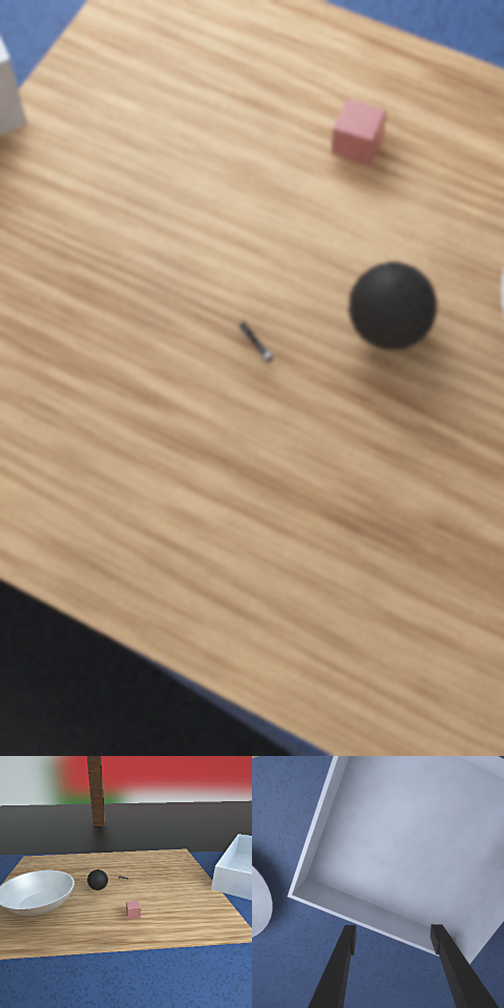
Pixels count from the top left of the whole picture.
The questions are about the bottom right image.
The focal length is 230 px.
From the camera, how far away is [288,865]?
0.298m

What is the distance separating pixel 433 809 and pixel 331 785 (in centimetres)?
11.7

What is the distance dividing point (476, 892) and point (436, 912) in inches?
2.25

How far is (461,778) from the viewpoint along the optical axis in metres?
0.243

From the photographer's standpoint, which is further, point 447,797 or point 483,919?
point 483,919

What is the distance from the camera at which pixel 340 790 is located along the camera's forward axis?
0.830 feet

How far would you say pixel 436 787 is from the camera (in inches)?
9.74

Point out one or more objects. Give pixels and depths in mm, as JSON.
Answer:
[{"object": "bin", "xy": [420, 832], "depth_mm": 269}]

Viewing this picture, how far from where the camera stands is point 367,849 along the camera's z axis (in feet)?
0.921

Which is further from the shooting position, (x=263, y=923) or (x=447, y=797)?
(x=263, y=923)

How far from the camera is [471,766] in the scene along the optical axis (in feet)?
0.778

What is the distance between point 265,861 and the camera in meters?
0.297

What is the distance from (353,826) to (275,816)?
95mm

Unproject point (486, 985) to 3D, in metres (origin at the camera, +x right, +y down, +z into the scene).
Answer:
(0.168, 0.160, 0.369)

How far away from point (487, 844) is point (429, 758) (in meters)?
0.120

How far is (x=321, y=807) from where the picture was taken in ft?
0.701

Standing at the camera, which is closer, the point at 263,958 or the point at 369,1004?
the point at 263,958

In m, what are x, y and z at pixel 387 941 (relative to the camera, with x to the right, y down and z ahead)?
(0.014, 0.087, 0.342)
